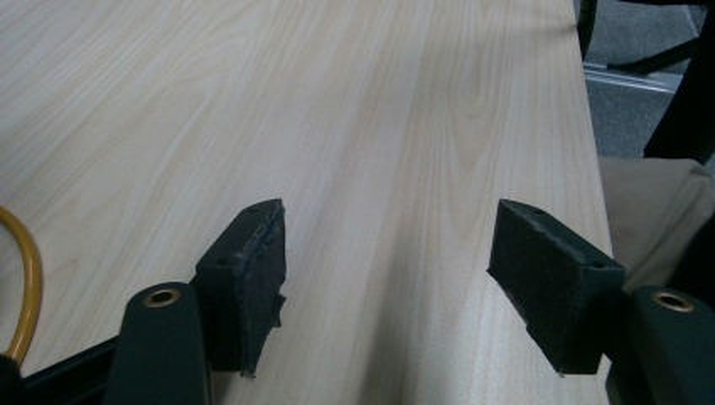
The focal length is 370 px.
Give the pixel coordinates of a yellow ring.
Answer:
(26, 286)

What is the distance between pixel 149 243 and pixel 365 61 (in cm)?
16.9

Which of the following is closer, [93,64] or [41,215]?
[41,215]

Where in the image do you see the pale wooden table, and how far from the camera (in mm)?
(354,108), 219 mm

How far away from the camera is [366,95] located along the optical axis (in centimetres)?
22.5

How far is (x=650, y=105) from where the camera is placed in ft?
3.817

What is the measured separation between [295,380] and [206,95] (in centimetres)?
17.3

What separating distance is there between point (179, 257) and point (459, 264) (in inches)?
5.02

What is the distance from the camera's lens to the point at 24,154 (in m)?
0.198

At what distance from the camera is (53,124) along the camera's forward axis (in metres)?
0.210

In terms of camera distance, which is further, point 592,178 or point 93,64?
point 93,64

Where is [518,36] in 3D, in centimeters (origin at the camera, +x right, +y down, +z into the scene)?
(11.5, -11.9, 26.0)

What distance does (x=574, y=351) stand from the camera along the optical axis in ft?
0.241

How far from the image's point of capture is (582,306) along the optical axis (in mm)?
71

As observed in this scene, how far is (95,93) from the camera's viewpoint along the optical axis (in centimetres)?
22.4

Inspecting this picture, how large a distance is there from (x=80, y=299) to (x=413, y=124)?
7.24 inches

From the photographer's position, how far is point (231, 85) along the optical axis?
0.752ft

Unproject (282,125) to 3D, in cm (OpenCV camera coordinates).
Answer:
(-4.3, -4.4, 21.1)

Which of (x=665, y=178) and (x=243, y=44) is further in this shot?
(x=665, y=178)
